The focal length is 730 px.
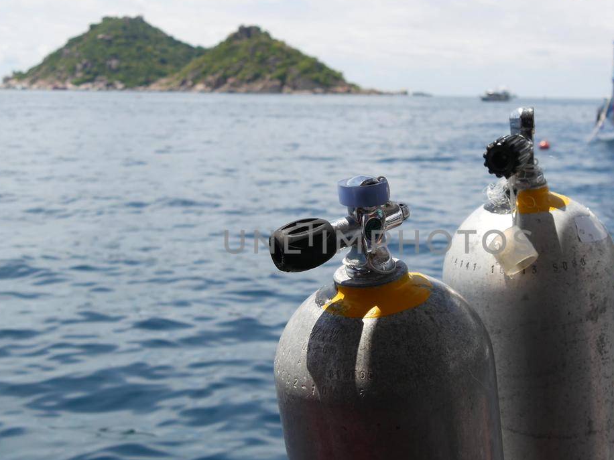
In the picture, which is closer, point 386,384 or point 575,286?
point 386,384

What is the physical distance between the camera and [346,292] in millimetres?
1365

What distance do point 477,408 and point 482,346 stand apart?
117 mm

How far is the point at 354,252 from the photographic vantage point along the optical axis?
4.50 ft

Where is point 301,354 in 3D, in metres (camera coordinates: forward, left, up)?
(1.33, 0.01, -0.23)

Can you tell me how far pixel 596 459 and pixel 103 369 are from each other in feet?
20.0

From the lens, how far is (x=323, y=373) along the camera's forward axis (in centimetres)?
129

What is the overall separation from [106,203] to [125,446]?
42.2 ft

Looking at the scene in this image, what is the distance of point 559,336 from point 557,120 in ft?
251

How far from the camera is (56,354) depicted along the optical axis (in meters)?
7.69

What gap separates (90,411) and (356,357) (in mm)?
5520

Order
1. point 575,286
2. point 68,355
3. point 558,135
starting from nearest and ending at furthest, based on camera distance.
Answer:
point 575,286, point 68,355, point 558,135

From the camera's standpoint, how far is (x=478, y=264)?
5.78 ft

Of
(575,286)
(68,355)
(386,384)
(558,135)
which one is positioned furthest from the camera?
(558,135)

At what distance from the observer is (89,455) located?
5517 mm

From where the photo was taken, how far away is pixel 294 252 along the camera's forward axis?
1.28 metres

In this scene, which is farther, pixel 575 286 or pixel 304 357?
pixel 575 286

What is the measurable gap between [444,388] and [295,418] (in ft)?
0.93

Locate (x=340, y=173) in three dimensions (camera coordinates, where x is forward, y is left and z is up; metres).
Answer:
(24.87, -1.17, 1.94)

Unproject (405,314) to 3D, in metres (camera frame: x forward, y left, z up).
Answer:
(1.30, -0.18, -0.15)

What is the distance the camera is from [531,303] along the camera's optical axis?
1.69 m

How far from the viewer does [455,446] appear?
1.32 metres

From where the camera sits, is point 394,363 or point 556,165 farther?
point 556,165
